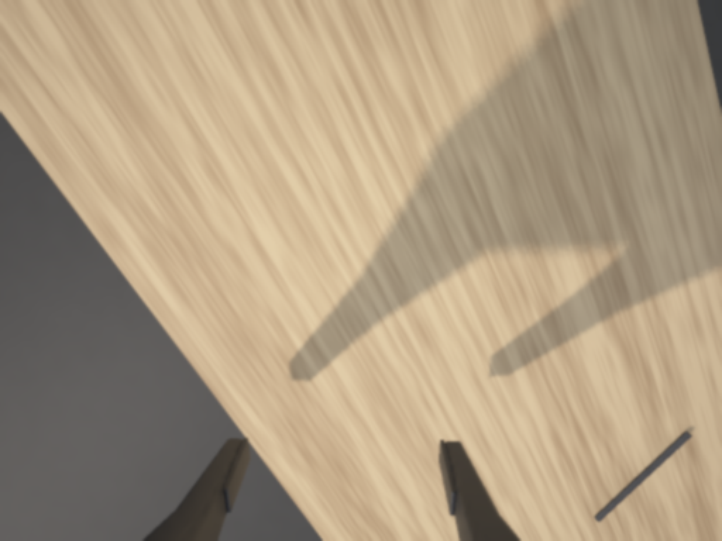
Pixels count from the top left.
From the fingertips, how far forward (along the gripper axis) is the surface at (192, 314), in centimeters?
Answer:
Approx. 2 cm.
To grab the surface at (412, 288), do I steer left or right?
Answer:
Hmm, right.
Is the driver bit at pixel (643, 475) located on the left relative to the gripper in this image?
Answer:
Nope.
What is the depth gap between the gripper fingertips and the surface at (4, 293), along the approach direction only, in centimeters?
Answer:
Approximately 2 cm.
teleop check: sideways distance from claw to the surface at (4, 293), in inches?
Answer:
It's 5 in left.
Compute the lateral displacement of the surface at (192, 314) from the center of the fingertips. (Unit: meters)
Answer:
Roughly 0.06 m left.
